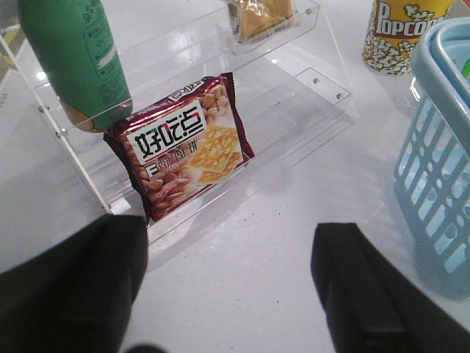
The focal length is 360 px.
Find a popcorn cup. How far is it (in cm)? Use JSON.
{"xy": [399, 22], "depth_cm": 49.6}
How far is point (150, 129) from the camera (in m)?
0.340
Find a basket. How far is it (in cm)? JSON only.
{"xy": [433, 165], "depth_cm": 33.7}
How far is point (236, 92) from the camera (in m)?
0.554
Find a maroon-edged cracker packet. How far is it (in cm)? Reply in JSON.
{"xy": [181, 145], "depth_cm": 36.8}
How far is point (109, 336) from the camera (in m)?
0.077
